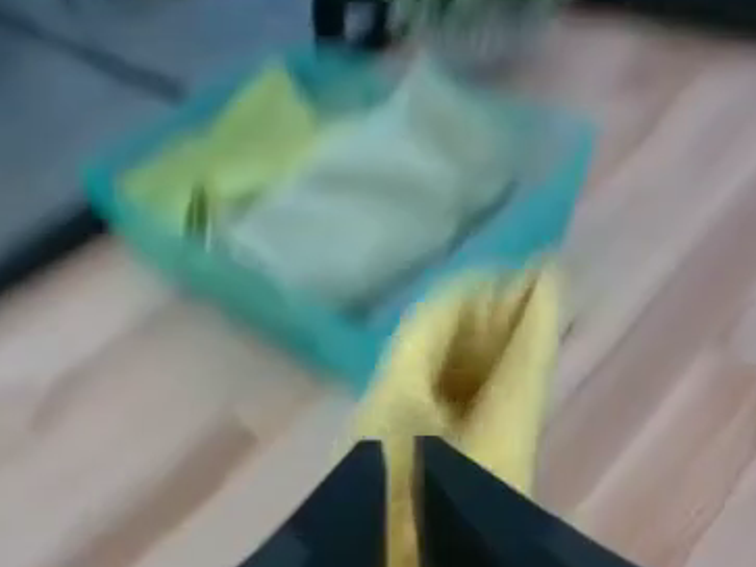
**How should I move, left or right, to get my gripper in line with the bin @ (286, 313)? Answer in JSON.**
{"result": "left"}

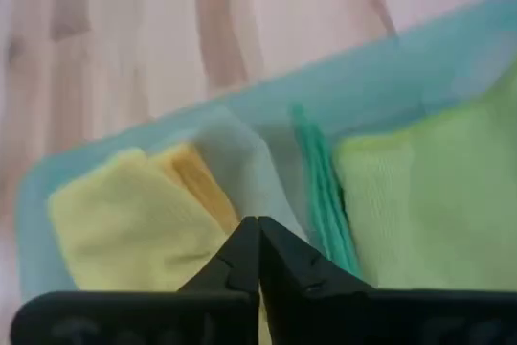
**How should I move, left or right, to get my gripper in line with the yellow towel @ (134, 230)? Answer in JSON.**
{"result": "left"}

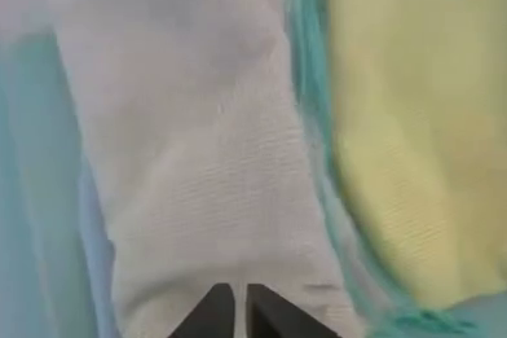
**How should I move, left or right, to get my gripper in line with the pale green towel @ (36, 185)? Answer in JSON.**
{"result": "left"}

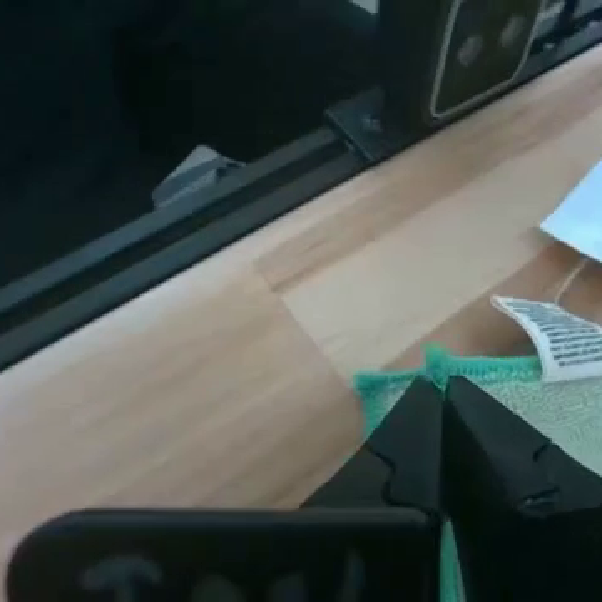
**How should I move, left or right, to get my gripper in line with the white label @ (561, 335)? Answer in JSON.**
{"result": "right"}

